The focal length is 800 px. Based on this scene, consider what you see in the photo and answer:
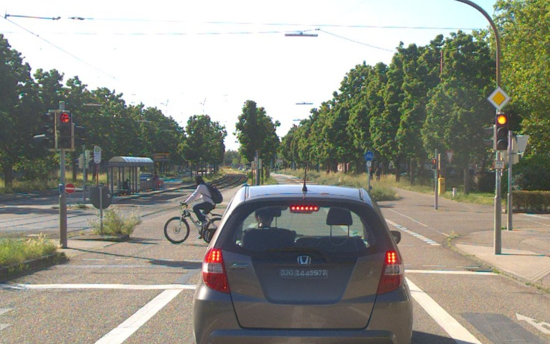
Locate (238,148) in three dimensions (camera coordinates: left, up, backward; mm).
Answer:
(2595, 1582, -57689)

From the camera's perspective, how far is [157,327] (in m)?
8.74

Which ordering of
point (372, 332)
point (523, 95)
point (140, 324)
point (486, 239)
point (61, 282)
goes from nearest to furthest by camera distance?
point (372, 332)
point (140, 324)
point (61, 282)
point (486, 239)
point (523, 95)

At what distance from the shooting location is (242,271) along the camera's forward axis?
570 cm

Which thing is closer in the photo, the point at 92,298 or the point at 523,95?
the point at 92,298

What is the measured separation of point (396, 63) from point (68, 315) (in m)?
70.3

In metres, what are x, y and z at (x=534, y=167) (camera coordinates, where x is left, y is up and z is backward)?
(-16.27, 0.28, -49.34)

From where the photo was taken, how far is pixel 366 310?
5.65 metres

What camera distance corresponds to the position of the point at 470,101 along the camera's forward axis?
173 feet

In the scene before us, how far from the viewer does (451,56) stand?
177ft

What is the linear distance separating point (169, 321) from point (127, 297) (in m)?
2.12

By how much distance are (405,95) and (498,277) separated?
6264 cm

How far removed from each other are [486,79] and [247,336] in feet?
164

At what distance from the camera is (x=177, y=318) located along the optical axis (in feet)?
30.7

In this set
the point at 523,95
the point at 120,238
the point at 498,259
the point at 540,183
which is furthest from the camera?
the point at 523,95

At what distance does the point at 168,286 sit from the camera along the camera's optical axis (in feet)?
40.3

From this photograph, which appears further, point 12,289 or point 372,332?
point 12,289

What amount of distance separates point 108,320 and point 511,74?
53411 mm

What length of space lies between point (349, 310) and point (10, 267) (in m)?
9.27

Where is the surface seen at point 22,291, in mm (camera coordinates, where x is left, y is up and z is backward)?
(3665, -1655, -11921)

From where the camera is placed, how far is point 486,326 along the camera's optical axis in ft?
29.0

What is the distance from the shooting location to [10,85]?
67996 mm
